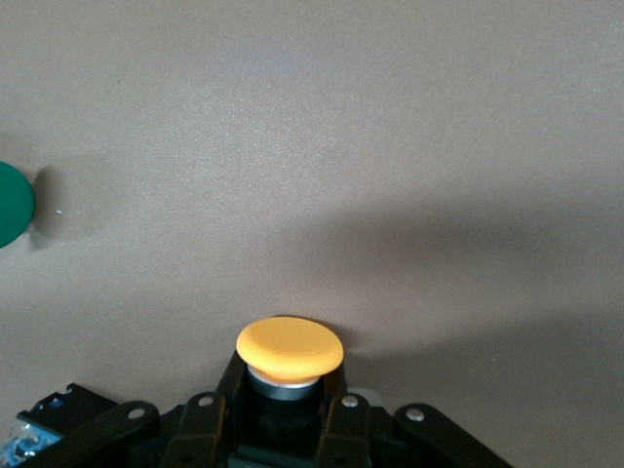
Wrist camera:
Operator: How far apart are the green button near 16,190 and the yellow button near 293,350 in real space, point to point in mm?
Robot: 134
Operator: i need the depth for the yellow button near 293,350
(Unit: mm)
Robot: 133
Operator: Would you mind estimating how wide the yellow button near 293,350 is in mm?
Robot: 38
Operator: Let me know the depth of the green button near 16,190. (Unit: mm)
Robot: 156
